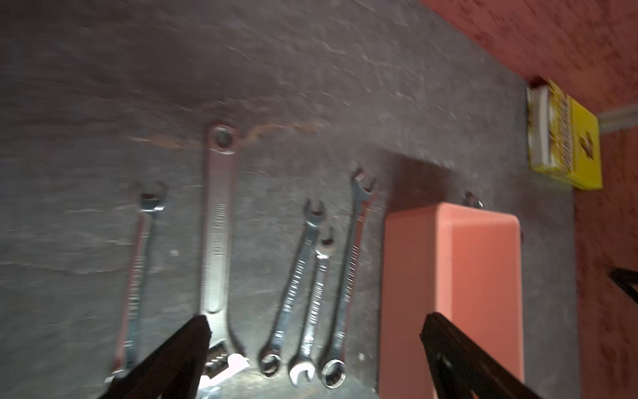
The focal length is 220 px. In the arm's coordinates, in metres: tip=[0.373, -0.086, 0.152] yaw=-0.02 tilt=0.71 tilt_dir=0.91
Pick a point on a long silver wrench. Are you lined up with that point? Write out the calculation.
Long silver wrench: at (227, 362)
Spot straight below the gripper: (252, 264)
Offset right in the image: about -0.023 m
Offset up in the image: about -0.073 m
Image right, in the arm's axes = (cos(yaw), sin(yaw)) = (cos(-0.02), sin(-0.02)) = (1.000, -0.020)
Image up, in the arm's axes = (-sin(yaw), cos(yaw)) = (0.020, 1.000)
Move = offset right * image right + offset up * image up = -0.023 * (1.000, -0.020) + (-0.073) * (0.020, 1.000) = (-0.024, -0.073) m
New position = tip + move = (0.373, -0.086) + (-0.024, -0.073) = (0.349, -0.159) m
Length of the move = sqrt((-0.024)^2 + (-0.073)^2) = 0.077 m
Lined up (within 0.02 m)? 0.077 >= 0.02, so no
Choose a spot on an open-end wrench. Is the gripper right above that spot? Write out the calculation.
Open-end wrench: at (300, 364)
Spot straight below the gripper: (252, 264)
Offset right in the image: about 0.049 m
Offset up in the image: about -0.098 m
Image right, in the arm's axes = (cos(yaw), sin(yaw)) = (cos(-0.02), sin(-0.02)) = (1.000, -0.020)
Image up, in the arm's axes = (-sin(yaw), cos(yaw)) = (0.020, 1.000)
Move = offset right * image right + offset up * image up = 0.049 * (1.000, -0.020) + (-0.098) * (0.020, 1.000) = (0.047, -0.099) m
New position = tip + move = (0.373, -0.086) + (0.047, -0.099) = (0.420, -0.185) m
Length of the move = sqrt(0.047^2 + (-0.099)^2) = 0.110 m
Lined up (within 0.02 m)? 0.110 >= 0.02, so no
